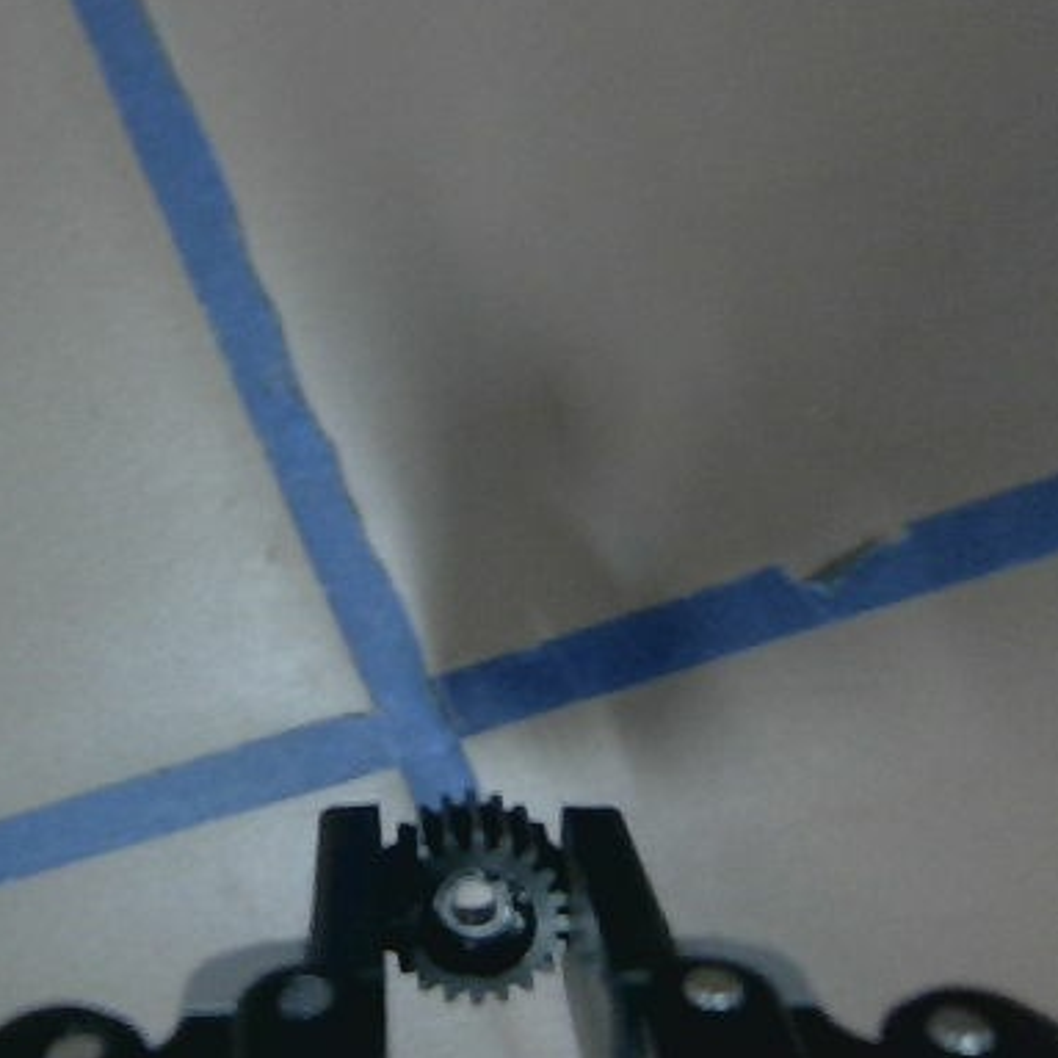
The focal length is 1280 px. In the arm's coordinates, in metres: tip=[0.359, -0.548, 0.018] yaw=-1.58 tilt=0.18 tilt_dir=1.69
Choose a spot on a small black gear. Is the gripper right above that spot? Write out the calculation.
Small black gear: at (484, 901)
Where the gripper would land: (470, 887)
Offset right in the image: about 0.003 m
Offset up in the image: about 0.005 m
Image right, in the arm's axes = (cos(yaw), sin(yaw)) = (cos(-1.58), sin(-1.58)) = (-0.009, -1.000)
Image up, in the arm's axes = (-sin(yaw), cos(yaw)) = (1.000, -0.009)
Move = offset right * image right + offset up * image up = 0.003 * (-0.009, -1.000) + 0.005 * (1.000, -0.009) = (0.005, -0.003) m
Goal = tip + move = (0.359, -0.548) + (0.005, -0.003) = (0.364, -0.551) m
Length of the move = sqrt(0.005^2 + (-0.003)^2) = 0.006 m
Lined up (within 0.02 m)? 0.006 < 0.02, so yes
